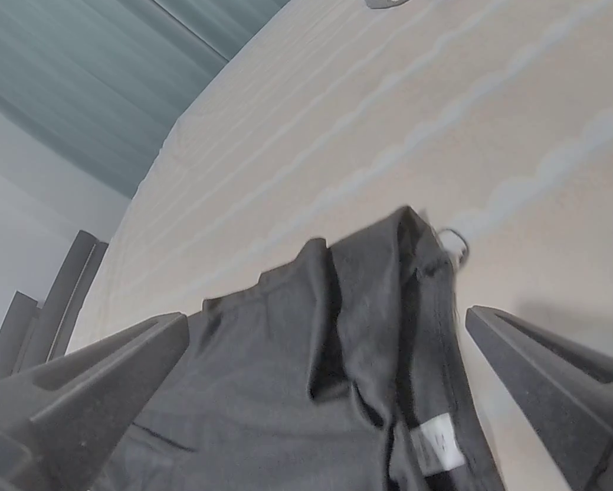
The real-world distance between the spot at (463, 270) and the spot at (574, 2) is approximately 192 millimeters.
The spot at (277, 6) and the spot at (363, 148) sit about 1451 millimeters from each other.
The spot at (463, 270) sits 136 millimeters from the camera.
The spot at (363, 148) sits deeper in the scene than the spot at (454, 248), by 82 millimeters.
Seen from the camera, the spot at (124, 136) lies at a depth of 1903 millimeters.
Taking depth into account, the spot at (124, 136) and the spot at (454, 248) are 2359 millimeters apart.
